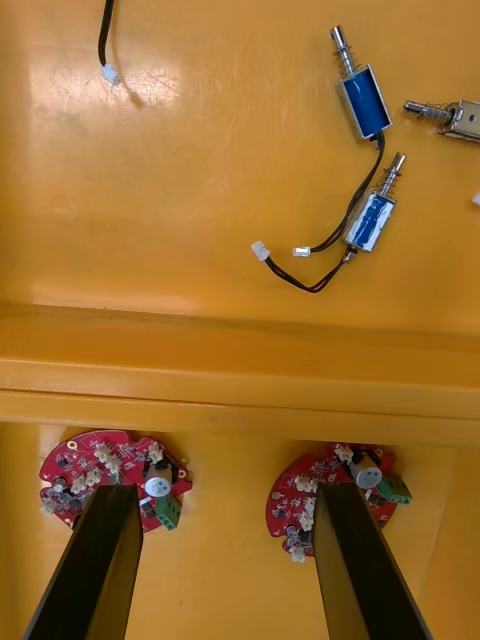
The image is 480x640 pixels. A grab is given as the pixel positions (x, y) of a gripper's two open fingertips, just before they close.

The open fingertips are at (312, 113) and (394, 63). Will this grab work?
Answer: Yes

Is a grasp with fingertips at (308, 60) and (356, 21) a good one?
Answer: Yes

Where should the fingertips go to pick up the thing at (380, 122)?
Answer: [[322, 115], [392, 80]]

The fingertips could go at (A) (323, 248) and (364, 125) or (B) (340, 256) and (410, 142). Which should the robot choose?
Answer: B

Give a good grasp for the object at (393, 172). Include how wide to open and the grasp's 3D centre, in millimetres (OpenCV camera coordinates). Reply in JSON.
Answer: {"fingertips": [[345, 186], [405, 217]], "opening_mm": 37, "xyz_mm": [77, -58, 208]}

